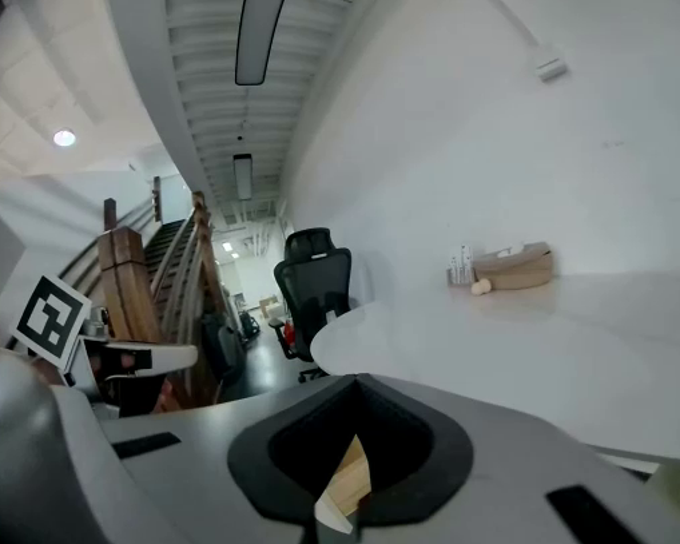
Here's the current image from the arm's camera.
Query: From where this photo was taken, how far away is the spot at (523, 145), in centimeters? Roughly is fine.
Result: 37 centimeters.
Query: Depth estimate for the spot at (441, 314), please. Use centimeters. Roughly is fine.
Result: 43 centimeters.
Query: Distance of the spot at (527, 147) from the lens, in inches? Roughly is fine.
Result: 14 inches.
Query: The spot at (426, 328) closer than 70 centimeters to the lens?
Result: Yes.
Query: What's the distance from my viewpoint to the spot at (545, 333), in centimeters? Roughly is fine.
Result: 20 centimeters.
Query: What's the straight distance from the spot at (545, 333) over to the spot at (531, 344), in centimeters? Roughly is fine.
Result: 4 centimeters.
